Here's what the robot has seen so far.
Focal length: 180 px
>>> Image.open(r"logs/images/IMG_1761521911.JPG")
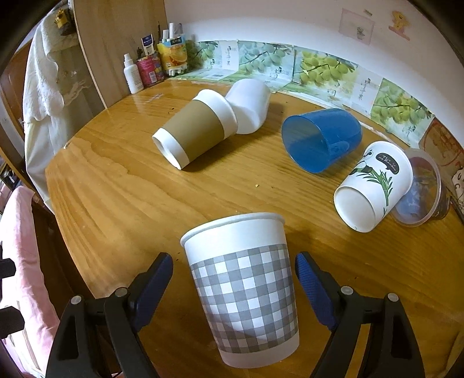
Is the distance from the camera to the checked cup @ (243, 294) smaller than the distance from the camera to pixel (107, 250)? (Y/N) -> Y
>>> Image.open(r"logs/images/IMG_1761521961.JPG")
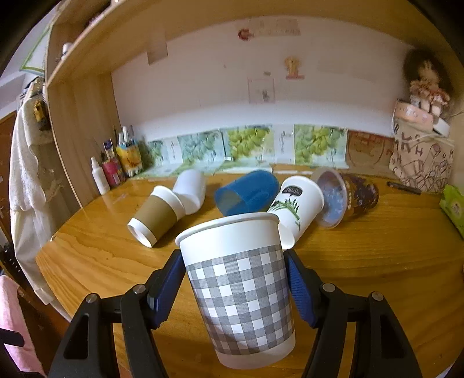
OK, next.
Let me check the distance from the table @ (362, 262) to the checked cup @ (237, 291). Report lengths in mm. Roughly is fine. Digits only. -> 194
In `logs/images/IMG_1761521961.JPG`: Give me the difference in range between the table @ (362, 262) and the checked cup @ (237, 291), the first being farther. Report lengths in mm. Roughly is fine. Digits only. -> 100
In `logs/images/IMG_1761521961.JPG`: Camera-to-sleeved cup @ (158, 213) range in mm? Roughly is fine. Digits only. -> 251
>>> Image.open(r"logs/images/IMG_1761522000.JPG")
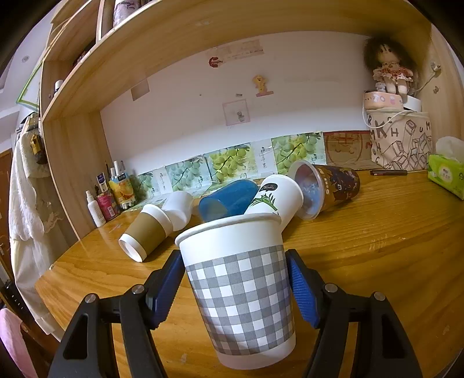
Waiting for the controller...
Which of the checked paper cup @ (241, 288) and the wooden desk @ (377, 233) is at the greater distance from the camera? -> wooden desk
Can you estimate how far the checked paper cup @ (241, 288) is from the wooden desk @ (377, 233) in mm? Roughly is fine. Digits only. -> 207
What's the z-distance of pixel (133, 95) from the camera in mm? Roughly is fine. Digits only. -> 479
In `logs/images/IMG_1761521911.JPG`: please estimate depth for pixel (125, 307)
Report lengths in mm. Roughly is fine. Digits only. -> 61
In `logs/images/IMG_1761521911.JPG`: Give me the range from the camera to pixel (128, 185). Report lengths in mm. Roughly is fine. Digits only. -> 198
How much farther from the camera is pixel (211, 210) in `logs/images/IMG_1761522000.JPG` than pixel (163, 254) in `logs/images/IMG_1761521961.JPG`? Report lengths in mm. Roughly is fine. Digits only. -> 38
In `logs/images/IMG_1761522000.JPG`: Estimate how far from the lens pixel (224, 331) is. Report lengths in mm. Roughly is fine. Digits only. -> 81
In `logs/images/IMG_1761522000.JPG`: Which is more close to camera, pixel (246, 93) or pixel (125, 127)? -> pixel (246, 93)
